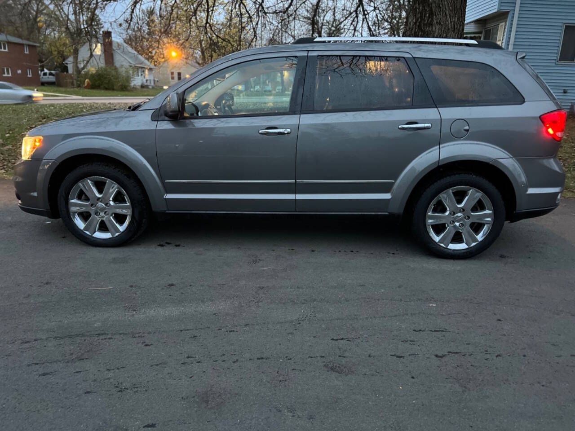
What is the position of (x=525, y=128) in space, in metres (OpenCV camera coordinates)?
(2.09, -0.76, 4.28)

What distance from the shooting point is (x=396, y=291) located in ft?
12.8

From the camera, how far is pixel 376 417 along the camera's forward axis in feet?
8.05

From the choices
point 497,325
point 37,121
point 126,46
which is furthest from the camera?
point 126,46

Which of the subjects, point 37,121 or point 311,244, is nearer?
point 311,244

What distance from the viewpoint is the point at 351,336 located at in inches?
126

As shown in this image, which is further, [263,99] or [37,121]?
[37,121]

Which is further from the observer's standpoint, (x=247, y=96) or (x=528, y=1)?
(x=528, y=1)

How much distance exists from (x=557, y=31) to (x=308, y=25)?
33.0ft

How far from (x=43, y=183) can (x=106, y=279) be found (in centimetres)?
131

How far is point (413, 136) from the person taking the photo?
4336 mm

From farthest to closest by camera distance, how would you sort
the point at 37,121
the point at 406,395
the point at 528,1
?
the point at 528,1 > the point at 37,121 > the point at 406,395

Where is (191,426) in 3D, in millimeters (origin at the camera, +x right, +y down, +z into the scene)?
(-468, 1030, 2381)

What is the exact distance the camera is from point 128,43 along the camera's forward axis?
20.0m

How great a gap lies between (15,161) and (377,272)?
7.72m

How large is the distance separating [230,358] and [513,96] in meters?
3.34

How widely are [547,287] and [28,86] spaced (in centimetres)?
5911

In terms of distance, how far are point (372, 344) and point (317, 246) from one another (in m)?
1.87

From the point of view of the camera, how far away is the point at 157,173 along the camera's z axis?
4.55 metres

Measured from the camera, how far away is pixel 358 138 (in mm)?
4352

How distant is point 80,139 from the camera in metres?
4.54

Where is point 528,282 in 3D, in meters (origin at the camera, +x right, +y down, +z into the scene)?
(2.05, 0.57, 4.14)

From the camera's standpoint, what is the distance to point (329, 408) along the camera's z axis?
2.52 meters
